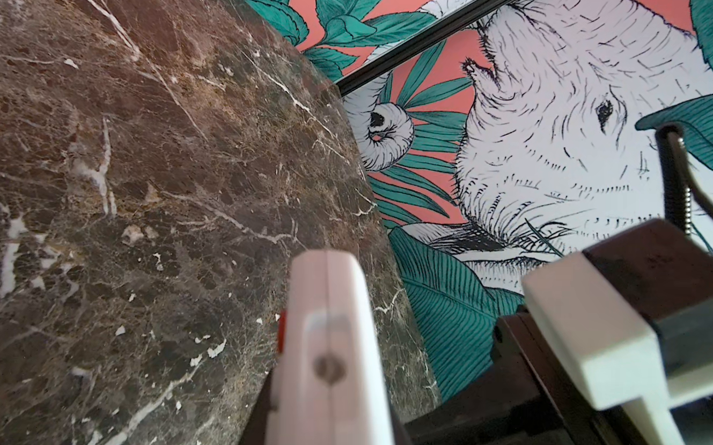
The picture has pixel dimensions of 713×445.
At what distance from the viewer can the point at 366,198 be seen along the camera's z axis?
2.485ft

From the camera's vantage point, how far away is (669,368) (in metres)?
0.112

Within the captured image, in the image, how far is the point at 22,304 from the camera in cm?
17.0

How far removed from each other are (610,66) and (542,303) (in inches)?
32.05

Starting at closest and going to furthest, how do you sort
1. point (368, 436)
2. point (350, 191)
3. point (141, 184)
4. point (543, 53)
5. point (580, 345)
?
point (368, 436)
point (580, 345)
point (141, 184)
point (350, 191)
point (543, 53)

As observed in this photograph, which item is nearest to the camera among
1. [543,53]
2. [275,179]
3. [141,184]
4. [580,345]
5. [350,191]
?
[580,345]

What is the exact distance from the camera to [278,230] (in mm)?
409

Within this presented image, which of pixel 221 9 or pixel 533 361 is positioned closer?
pixel 533 361

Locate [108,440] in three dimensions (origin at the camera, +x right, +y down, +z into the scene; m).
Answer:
(-0.055, 0.045, 0.080)

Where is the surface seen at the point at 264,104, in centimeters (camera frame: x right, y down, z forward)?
(-12.8, -15.4, 47.5)

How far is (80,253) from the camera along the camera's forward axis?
0.202 m

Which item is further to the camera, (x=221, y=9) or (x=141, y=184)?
(x=221, y=9)

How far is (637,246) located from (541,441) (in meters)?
0.065

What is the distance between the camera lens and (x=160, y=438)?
219 mm

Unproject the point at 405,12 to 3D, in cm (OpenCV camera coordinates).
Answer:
(10.7, -43.5, 76.7)

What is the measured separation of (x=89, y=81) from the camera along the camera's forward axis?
0.772ft

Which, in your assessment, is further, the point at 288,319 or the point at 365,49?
the point at 365,49

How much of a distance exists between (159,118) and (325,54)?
1.932 feet

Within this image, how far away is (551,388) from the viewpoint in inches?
6.72

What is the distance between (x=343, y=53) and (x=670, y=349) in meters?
0.824

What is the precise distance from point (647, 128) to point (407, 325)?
0.558 meters

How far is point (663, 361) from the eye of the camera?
110 millimetres

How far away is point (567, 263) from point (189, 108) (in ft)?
1.077
